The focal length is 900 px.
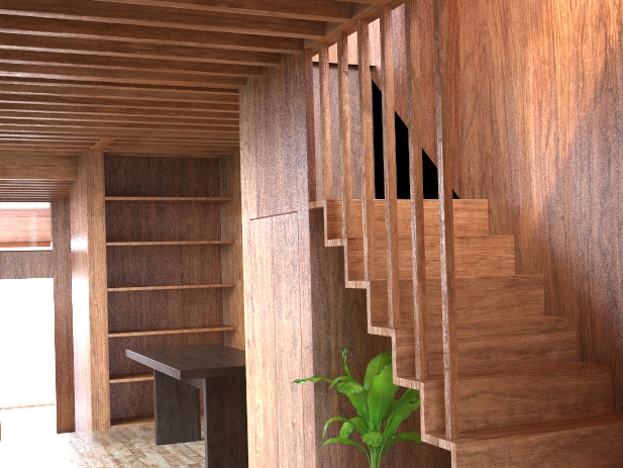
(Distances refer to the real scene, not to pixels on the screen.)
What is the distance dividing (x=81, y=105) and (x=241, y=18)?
196cm

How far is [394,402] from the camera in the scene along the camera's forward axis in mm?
3805

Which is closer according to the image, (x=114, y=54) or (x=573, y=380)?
(x=573, y=380)

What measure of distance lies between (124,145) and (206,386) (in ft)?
8.56

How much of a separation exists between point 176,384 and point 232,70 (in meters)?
2.95

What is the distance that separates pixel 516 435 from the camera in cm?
303

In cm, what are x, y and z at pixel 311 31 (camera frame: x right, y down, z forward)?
(0, -87, 386)

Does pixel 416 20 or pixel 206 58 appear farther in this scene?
pixel 206 58

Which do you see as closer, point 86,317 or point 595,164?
point 595,164

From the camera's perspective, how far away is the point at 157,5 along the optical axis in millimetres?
3382

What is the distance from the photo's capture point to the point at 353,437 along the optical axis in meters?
4.12

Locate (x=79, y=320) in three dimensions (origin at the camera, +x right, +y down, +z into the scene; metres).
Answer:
(-2.04, 0.76, 7.91)

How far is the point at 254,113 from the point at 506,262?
1.59 meters

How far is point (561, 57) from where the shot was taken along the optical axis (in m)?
3.69

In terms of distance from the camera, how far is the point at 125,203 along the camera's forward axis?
26.0ft

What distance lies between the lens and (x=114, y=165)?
7.90 metres

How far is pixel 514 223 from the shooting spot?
4.01 m

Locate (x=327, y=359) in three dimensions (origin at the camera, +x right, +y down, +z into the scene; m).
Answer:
(0.07, 0.57, 4.08)

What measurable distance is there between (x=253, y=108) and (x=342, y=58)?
1.05m

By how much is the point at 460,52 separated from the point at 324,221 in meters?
1.19

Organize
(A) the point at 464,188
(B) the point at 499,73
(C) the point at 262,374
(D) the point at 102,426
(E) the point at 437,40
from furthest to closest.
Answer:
1. (D) the point at 102,426
2. (C) the point at 262,374
3. (A) the point at 464,188
4. (B) the point at 499,73
5. (E) the point at 437,40

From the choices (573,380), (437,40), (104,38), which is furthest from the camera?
(104,38)

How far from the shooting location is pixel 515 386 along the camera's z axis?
3.26 meters
